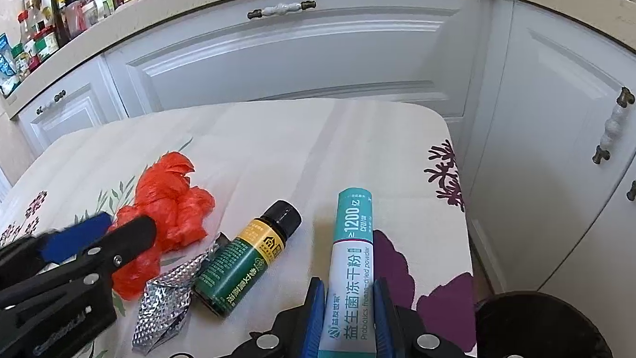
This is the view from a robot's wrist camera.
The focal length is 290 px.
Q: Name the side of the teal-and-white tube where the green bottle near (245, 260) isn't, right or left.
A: Right
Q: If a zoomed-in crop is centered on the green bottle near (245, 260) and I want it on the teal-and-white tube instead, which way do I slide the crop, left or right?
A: Right
